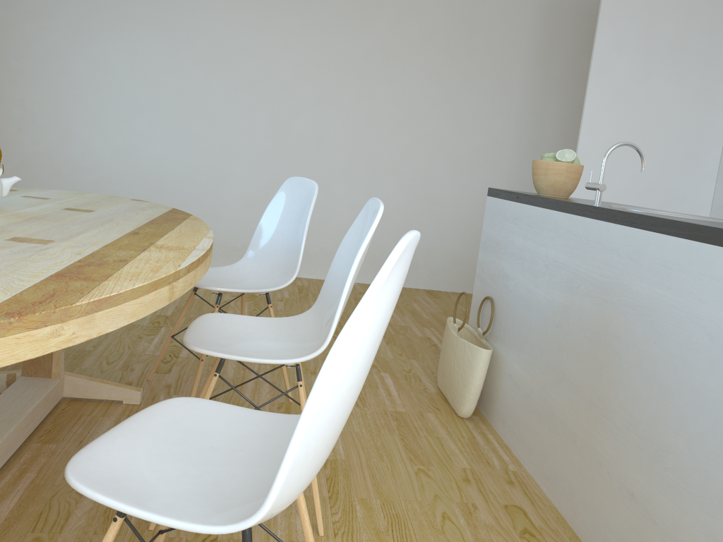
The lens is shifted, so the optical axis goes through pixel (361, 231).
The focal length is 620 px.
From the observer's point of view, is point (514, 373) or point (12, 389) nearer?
point (12, 389)

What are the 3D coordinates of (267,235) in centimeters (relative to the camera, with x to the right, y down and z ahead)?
(-41, 2, 271)

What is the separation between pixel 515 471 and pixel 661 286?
957 mm

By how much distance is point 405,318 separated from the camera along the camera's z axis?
4.15 m

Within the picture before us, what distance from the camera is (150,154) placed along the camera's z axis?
4819mm

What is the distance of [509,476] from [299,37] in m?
3.73

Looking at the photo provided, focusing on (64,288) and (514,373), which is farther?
(514,373)

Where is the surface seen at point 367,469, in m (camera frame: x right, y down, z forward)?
(0.02, 0.78, 2.05)

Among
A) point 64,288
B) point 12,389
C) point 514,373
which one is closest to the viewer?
point 64,288

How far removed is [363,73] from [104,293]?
4149mm

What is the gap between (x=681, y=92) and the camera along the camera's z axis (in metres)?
3.88

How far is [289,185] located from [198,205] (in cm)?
242

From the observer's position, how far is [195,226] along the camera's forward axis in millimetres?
1997

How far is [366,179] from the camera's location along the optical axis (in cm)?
506

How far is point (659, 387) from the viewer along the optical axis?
60.0 inches

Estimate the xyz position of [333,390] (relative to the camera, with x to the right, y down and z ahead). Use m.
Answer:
(-0.04, 0.22, 0.87)

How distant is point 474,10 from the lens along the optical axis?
500cm

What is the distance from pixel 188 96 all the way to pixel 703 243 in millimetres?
4119

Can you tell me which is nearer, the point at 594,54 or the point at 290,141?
the point at 594,54

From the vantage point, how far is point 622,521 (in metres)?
1.61

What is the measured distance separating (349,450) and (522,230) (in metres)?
1.06

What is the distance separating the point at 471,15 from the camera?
5.00 m

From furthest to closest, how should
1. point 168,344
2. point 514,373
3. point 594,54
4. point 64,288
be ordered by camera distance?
point 594,54
point 168,344
point 514,373
point 64,288
